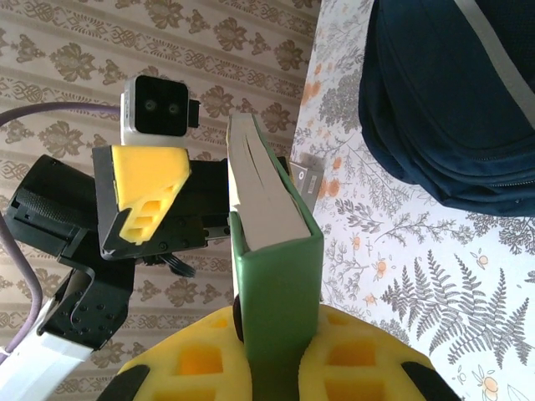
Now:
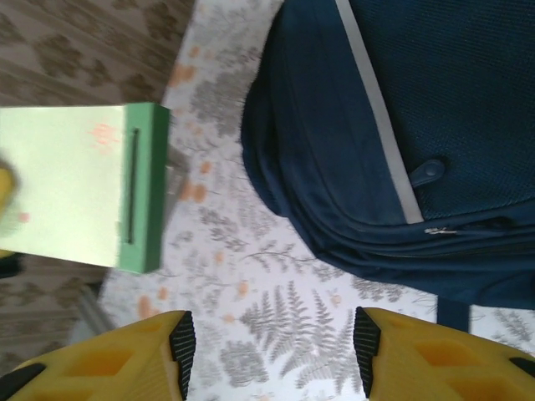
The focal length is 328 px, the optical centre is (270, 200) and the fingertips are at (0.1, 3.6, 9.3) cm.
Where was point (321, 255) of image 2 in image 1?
[448, 201]
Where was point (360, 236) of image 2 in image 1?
[488, 169]
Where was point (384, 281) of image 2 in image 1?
[530, 214]
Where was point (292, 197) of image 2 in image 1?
[411, 150]
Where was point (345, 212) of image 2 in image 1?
[465, 145]
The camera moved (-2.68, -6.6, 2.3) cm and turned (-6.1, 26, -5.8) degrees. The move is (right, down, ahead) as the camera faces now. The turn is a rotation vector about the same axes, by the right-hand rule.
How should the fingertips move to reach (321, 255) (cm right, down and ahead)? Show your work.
Same point in image 1: (448, 201)
Lens distortion: small
With the camera's turn undone = (448, 201) rotated by (6.1, -26, 5.8) degrees = (285, 176)
Shift in y = 176 - 255 = -79 px
Pixels from centre = 176 - 200 = -24 px
Depth = (focal length · move down - pixels from centre · move ahead) / shift = (328 · (-6.6) - (-24) · 2.3) / (-79) = (-2164.8 - (-55.2)) / (-79) = -2109.6 / (-79) = 26.7 cm
Right of the camera = (x - centre x) · depth / focal length = (321 - 270) · 26.7 / 328 = 4.2 cm
Down from the camera = (y - centre y) · depth / focal length = (255 - 200) · 26.7 / 328 = 4.5 cm
Offset = (right, down, depth) - fingertips = (4.2, 4.5, 26.7) - (0.1, 3.6, 9.3) = (4.1, 0.9, 17.4) cm
If I closed now, would that point be between the fingertips? no
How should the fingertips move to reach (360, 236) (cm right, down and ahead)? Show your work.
Same point in image 1: (488, 169)
Lens distortion: small
With the camera's turn undone = (488, 169) rotated by (6.1, -26, 5.8) degrees = (318, 153)
Shift in y = 153 - 236 = -83 px
Pixels from centre = 153 - 200 = -47 px
Depth = (focal length · move down - pixels from centre · move ahead) / shift = (328 · (-6.6) - (-47) · 2.3) / (-83) = (-2164.8 - (-108.1)) / (-83) = -2056.7 / (-83) = 24.8 cm
Right of the camera = (x - centre x) · depth / focal length = (360 - 270) · 24.8 / 328 = 6.8 cm
Down from the camera = (y - centre y) · depth / focal length = (236 - 200) · 24.8 / 328 = 2.7 cm
Offset = (right, down, depth) - fingertips = (6.8, 2.7, 24.8) - (0.1, 3.6, 9.3) = (6.7, -0.9, 15.5) cm
If I closed now, would that point be between the fingertips? no
